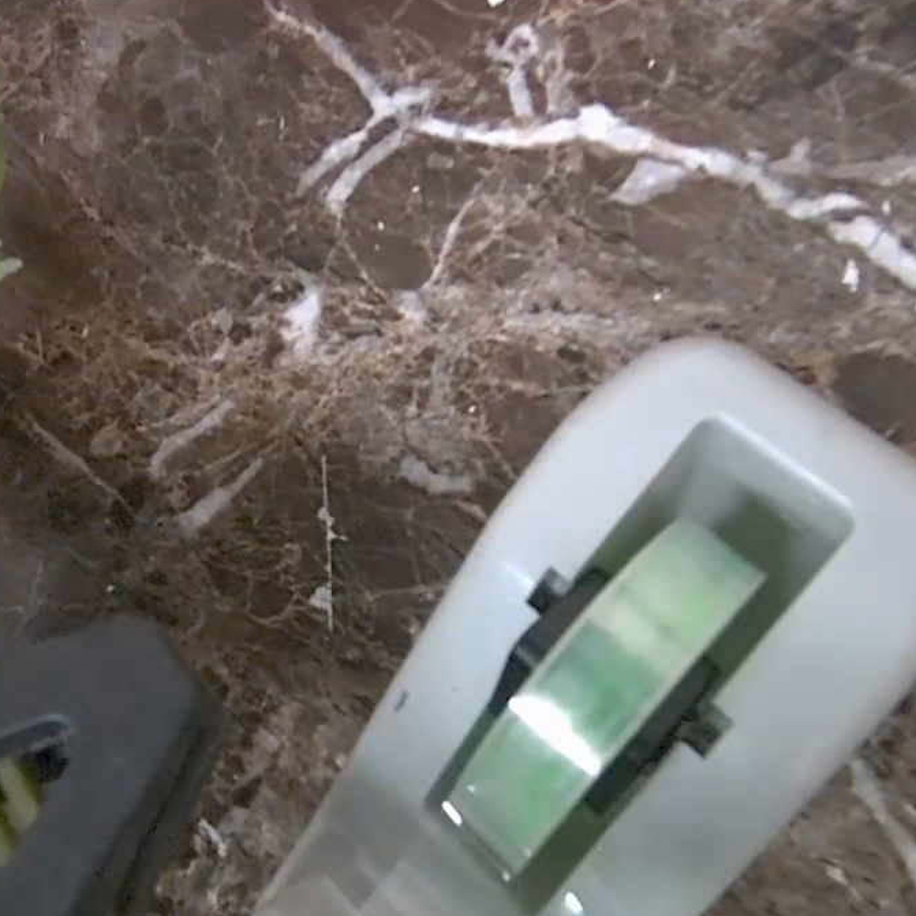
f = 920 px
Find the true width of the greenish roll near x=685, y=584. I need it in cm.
1.3 cm
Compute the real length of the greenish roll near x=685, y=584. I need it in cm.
4.6 cm
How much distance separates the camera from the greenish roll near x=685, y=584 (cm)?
10.7 cm
